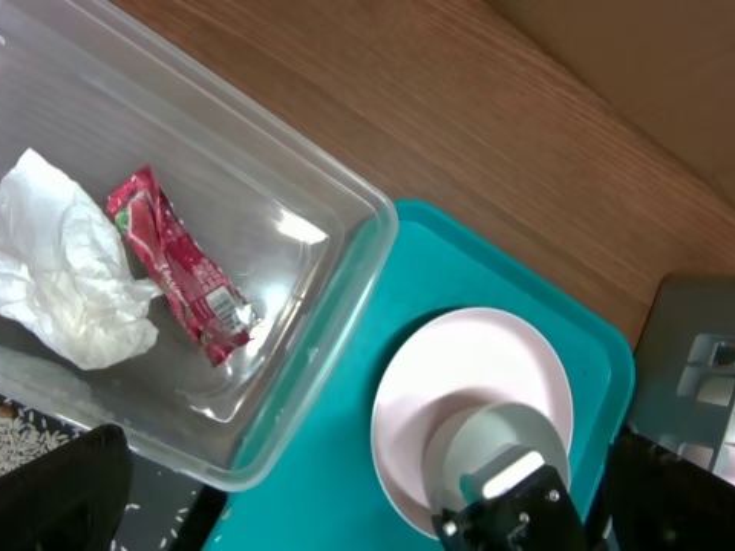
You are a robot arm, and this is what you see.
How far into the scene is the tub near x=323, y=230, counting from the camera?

15.1 inches, roughly.

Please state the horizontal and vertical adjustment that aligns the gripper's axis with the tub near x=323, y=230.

You'd move 1.5 inches left and 2.5 inches down.

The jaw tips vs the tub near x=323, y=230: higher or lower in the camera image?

In the camera image, the jaw tips appear lower than the tub near x=323, y=230.

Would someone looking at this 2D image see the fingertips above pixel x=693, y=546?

Yes.

